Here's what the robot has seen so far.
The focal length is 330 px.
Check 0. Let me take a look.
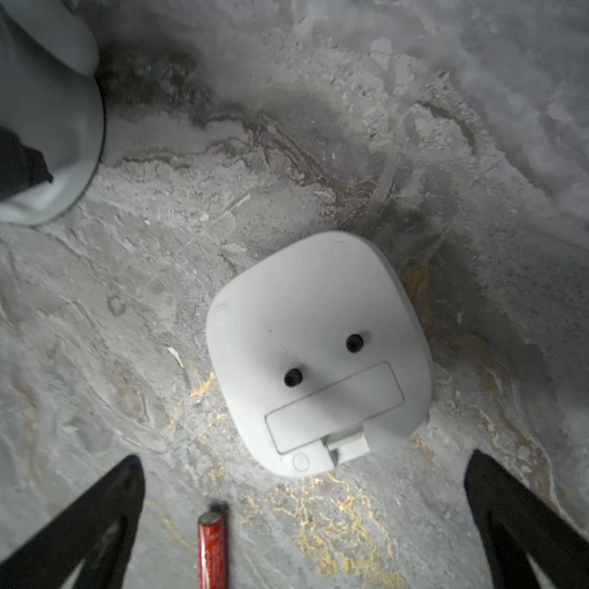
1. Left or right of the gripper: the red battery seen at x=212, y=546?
left
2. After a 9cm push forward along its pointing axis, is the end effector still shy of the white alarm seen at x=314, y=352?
no
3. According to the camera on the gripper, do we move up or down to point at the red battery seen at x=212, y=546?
down
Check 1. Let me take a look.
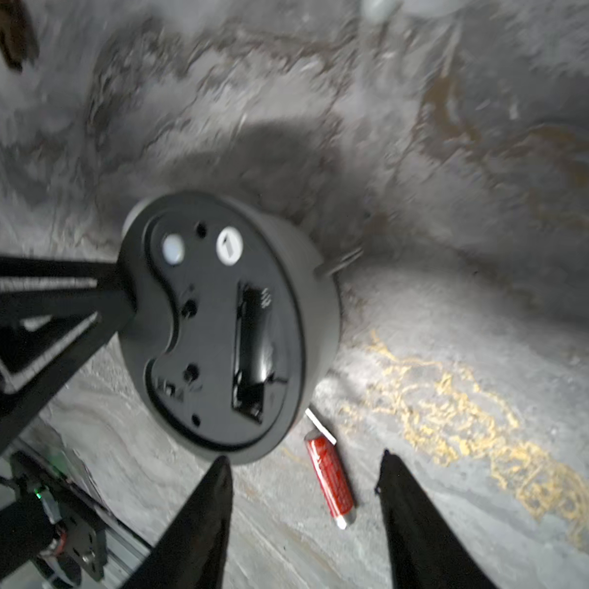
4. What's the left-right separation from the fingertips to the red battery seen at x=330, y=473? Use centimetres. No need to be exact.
1 to the right
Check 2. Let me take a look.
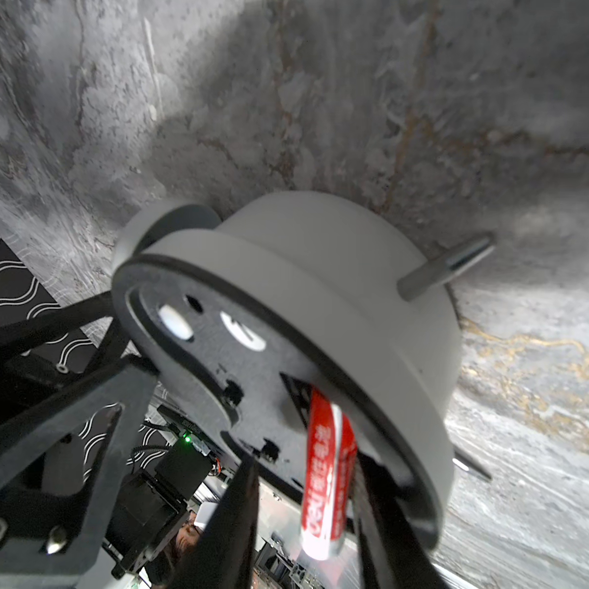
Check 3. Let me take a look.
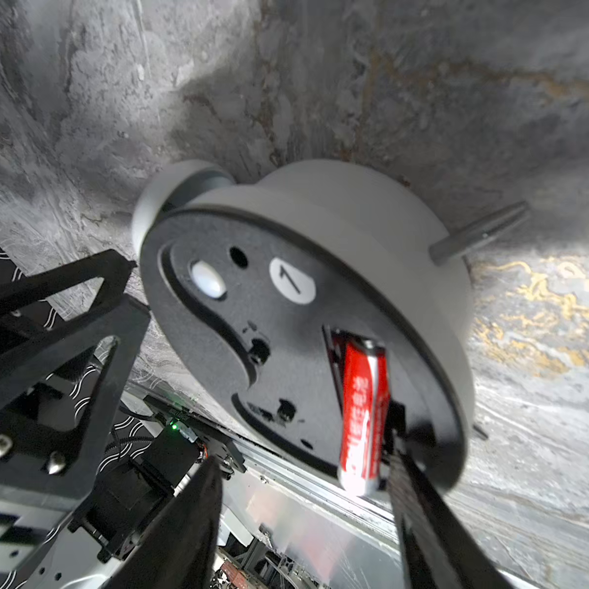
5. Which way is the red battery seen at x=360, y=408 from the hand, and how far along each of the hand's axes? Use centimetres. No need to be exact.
1 to the right, 2 up, 1 forward
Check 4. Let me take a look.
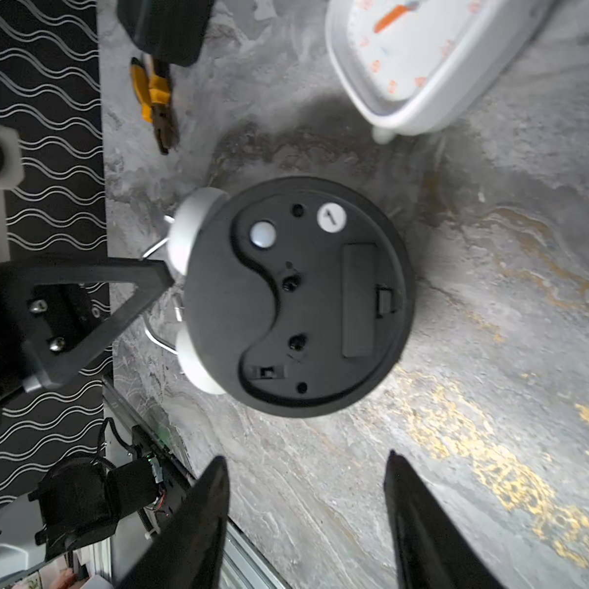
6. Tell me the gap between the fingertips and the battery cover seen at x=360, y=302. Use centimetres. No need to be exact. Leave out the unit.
8
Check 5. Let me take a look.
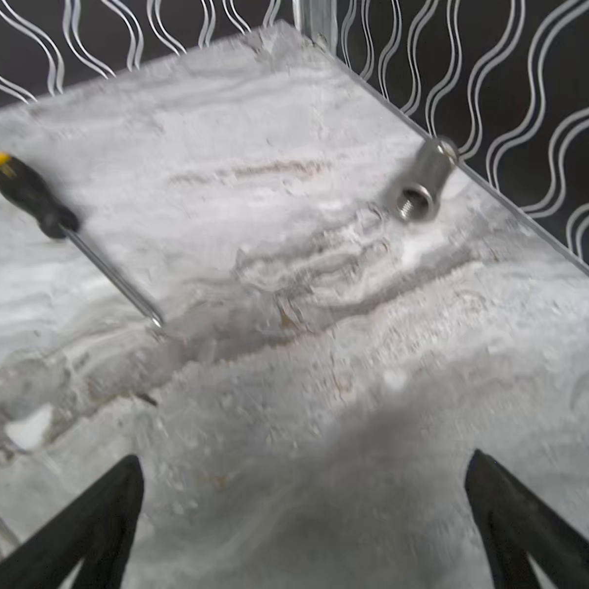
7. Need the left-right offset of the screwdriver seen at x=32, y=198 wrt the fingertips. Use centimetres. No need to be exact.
20 to the left
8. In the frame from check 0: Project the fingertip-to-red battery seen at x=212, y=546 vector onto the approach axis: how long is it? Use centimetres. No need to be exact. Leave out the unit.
4
